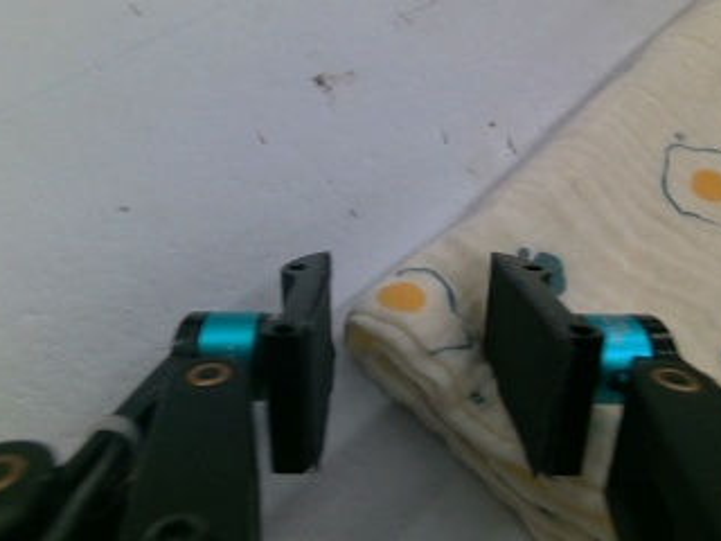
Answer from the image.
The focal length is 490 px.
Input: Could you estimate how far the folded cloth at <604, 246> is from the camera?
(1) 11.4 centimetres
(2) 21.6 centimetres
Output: 1
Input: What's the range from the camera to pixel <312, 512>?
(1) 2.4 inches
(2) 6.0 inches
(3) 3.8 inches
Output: 3
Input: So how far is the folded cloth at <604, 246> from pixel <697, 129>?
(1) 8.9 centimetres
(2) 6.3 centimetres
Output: 2
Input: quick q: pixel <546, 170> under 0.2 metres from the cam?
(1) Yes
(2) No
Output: 1
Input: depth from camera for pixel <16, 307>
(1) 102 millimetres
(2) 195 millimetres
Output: 1
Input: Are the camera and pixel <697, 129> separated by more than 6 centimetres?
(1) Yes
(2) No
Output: 1
